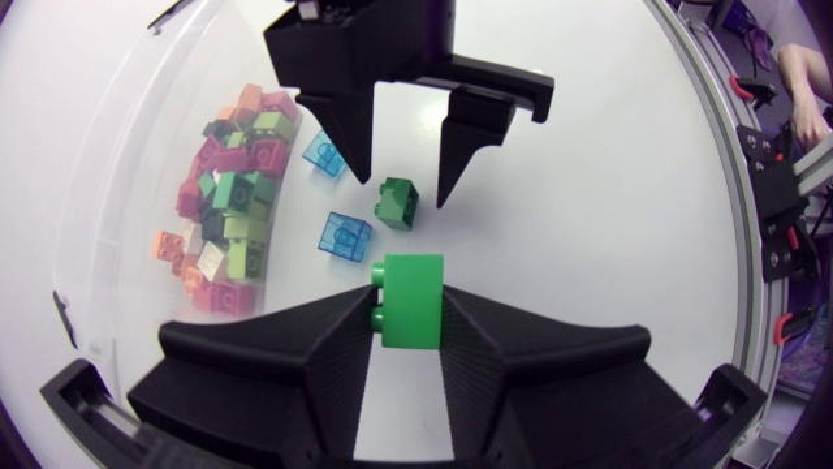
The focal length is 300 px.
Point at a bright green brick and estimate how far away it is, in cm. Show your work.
Location: (410, 302)
Edges: (407, 253), (407, 348)
Apparent size = 348 − 253 = 95 px
Physical size ≈ 3.3 cm
Depth = focal length × physical size ÷ apparent size = 300 × 3.3 ÷ 95 = 10.4 cm
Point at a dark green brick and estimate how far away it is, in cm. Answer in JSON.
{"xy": [398, 203], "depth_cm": 20.9}
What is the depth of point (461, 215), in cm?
22.7
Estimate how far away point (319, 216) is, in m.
0.26
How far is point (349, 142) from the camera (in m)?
0.19
